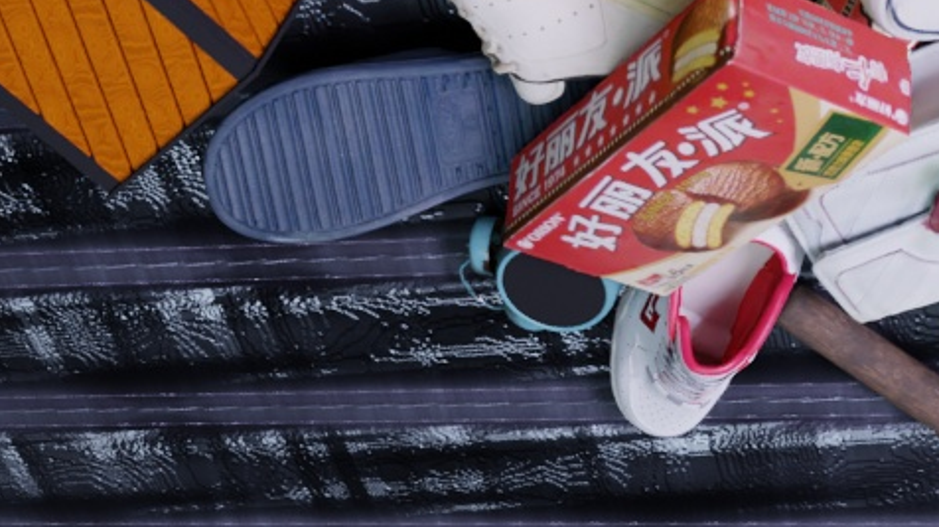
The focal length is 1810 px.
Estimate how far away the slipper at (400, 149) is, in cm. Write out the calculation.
Edge pixels: (218, 217), (552, 106)
True size parallel to the image plane ≈ 21.1 cm
Size in pixels = sqrt((552 - 218)^2 + (217 - 106)^2) = 352 px
Depth = focal length * true size / size in pixels = 1810 * 21.1 / 352 = 108.5 cm
